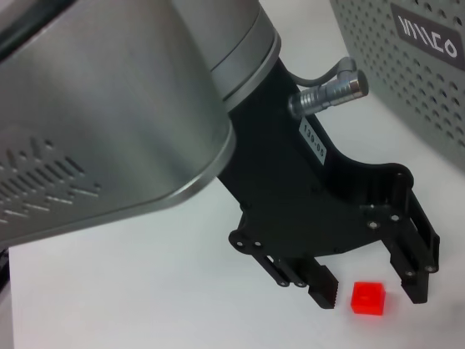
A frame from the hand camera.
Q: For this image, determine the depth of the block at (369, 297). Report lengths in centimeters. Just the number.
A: 27.8
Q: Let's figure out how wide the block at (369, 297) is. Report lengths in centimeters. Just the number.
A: 1.7
